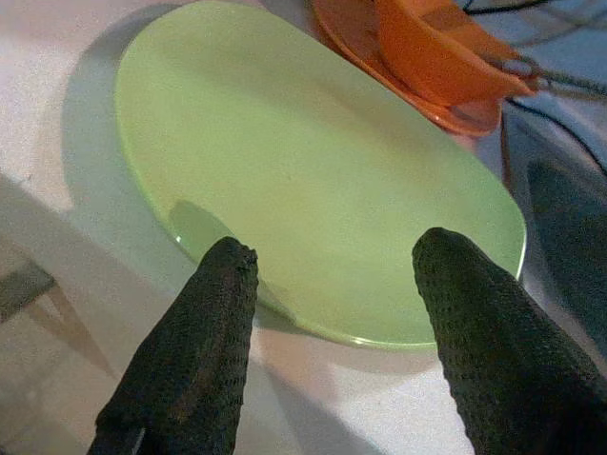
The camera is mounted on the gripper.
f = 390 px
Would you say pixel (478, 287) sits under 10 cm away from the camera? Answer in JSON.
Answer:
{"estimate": true}
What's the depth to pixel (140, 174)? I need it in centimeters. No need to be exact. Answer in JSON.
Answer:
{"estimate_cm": 13}
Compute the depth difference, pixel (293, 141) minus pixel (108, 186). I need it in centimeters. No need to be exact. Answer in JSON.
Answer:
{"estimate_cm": 6}
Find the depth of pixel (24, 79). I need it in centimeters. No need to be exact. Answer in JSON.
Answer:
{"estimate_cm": 15}
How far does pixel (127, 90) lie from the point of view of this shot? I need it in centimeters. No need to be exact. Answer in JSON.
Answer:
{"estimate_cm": 15}
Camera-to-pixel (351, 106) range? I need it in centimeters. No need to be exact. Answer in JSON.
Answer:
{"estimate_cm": 25}
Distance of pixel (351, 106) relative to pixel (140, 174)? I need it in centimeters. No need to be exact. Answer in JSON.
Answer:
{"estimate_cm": 15}
